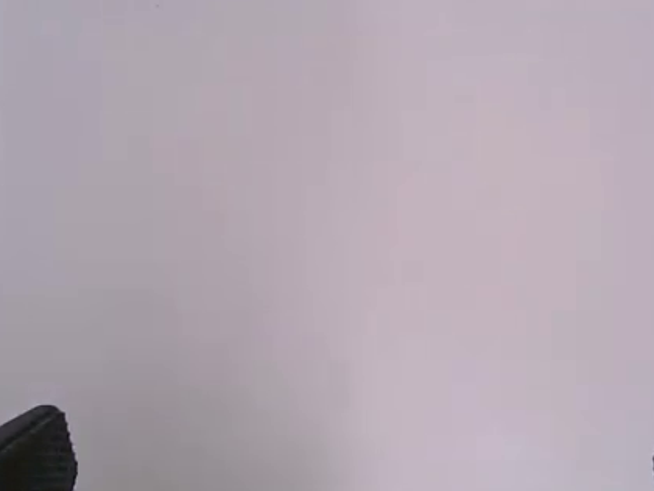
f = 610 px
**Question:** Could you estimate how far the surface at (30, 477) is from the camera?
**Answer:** Approx. 8.8cm.

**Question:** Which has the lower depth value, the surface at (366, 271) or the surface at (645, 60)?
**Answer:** The surface at (366, 271).

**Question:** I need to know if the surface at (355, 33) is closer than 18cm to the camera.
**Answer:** No.

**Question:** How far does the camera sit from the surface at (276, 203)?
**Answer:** Approx. 23.4cm.

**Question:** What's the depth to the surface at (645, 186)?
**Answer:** Approx. 27.5cm.

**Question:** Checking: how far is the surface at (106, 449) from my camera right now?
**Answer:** Approx. 20.0cm.

